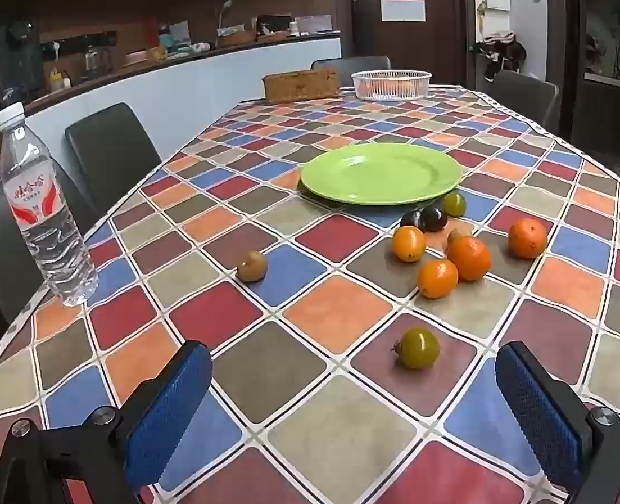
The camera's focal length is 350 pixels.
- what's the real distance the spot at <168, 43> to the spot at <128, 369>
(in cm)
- approx. 254.6 cm
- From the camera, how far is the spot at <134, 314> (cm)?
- approx. 30.1 cm
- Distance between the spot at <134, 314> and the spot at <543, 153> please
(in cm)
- approx. 68.6 cm
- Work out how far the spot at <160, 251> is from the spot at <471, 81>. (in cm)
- approx. 251.0 cm
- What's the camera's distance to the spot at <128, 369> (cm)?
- approx. 24.5 cm
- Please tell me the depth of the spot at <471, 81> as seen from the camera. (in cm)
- approx. 210.6 cm
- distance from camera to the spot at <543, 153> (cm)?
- approx. 52.0 cm
